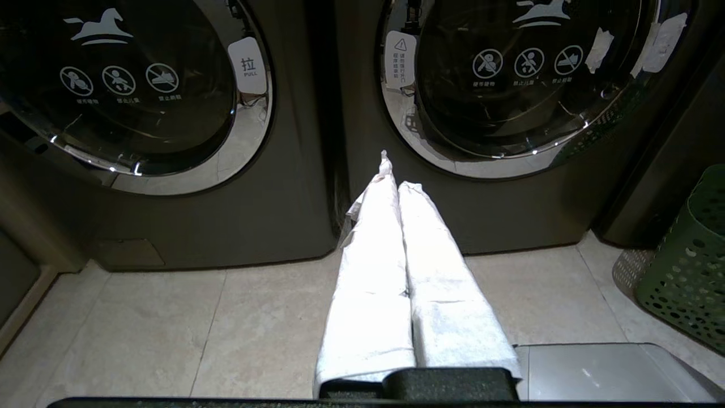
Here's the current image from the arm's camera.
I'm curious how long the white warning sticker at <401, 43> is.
It's about 96 millimetres long.
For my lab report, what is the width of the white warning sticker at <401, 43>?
51 millimetres wide.
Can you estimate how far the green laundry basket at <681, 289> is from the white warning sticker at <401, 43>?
They're about 814 millimetres apart.
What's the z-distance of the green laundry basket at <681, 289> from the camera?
It's 811 millimetres away.
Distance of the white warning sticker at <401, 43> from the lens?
I'd say 631 millimetres.
